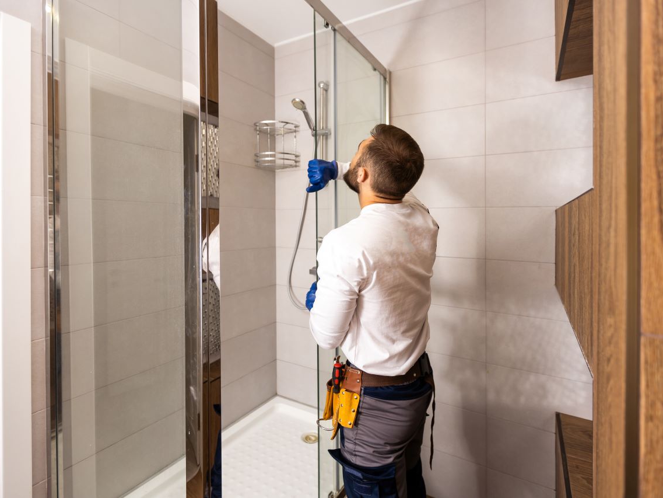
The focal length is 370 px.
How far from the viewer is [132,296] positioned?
0.80 metres

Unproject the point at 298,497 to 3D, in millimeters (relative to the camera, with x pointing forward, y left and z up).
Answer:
(1631, 146, -1098)

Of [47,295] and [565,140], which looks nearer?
[47,295]

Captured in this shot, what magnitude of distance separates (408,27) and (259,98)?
37.9 inches

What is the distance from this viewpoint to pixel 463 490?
5.56 ft

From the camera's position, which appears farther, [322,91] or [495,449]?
[495,449]

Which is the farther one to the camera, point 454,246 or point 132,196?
point 454,246

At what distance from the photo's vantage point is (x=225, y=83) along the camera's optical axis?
2038mm

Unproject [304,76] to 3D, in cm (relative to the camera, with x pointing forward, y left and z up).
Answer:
(225, 17, 106)

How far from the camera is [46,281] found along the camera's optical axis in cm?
109

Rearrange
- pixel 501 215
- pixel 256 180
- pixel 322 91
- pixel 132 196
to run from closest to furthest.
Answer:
pixel 132 196 → pixel 322 91 → pixel 501 215 → pixel 256 180

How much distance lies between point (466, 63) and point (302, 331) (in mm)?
1720

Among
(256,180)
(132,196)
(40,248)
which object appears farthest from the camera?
(256,180)

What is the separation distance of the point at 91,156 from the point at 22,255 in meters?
0.42

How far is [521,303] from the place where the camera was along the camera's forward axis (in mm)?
1561

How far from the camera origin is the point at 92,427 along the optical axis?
856 millimetres

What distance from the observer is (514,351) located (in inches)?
62.2

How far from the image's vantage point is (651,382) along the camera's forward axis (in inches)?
13.0

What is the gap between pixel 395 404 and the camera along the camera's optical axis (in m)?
1.12

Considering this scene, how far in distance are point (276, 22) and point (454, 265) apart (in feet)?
5.43

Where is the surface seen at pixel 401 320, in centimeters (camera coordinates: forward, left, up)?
(110, -21, -22)

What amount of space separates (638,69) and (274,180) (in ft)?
7.14

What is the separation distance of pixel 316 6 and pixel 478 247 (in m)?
1.15
